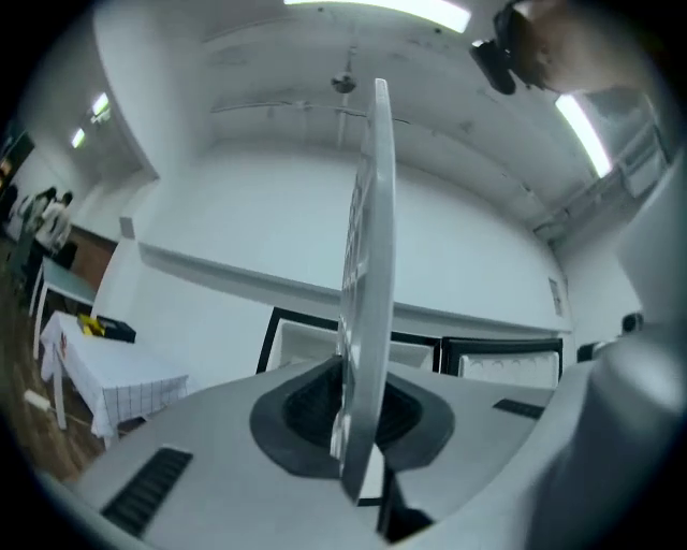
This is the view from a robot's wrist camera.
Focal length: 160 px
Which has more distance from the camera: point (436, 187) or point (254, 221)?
point (436, 187)
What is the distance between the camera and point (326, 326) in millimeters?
359 mm
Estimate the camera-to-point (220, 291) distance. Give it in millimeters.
976 mm
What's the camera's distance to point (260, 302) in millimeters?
1023 mm
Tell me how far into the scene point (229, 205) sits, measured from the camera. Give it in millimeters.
1151 mm
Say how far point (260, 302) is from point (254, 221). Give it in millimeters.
613 mm
